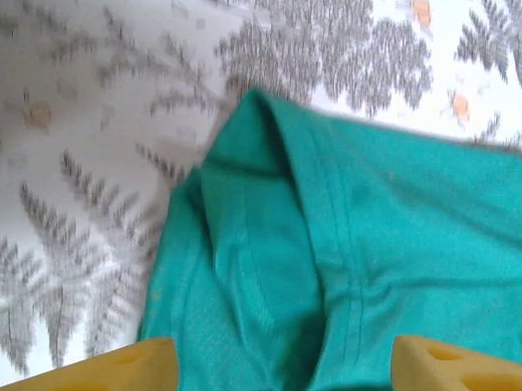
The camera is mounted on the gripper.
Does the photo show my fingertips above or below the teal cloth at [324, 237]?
below
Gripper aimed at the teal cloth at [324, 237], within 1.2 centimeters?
no
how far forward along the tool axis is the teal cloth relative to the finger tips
about 8.7 centimeters
